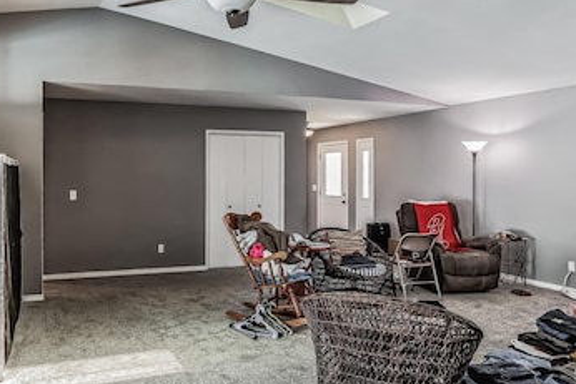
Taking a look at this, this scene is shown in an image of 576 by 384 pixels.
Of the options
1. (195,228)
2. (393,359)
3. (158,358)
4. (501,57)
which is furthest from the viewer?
(195,228)

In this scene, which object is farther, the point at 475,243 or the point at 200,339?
the point at 475,243

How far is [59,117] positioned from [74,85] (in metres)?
1.15

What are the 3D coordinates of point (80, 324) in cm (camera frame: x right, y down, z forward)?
(-186, 120, 401)

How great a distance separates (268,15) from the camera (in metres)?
4.82

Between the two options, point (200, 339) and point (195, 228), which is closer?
point (200, 339)

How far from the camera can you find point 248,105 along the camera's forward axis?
6810 millimetres

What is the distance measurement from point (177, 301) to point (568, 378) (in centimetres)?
331

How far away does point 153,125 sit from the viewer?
642 cm

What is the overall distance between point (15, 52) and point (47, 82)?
0.42 m

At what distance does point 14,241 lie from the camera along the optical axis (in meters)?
3.68

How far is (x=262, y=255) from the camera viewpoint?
430 cm

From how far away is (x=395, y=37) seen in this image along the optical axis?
509 cm

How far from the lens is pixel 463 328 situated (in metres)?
2.48

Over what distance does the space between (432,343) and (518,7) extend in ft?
9.90

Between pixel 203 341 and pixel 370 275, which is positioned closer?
pixel 203 341

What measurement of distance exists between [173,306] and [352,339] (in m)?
2.63

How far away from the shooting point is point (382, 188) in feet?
28.0

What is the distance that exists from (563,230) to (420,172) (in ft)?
7.11

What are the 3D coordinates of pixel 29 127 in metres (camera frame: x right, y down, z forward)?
(-2.70, -0.68, 4.57)

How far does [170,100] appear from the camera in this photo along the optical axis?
6138 mm

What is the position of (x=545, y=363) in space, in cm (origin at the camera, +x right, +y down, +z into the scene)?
(155, 107, 337)

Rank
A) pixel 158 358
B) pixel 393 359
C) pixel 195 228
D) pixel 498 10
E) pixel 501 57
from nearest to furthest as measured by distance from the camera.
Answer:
pixel 393 359
pixel 158 358
pixel 498 10
pixel 501 57
pixel 195 228
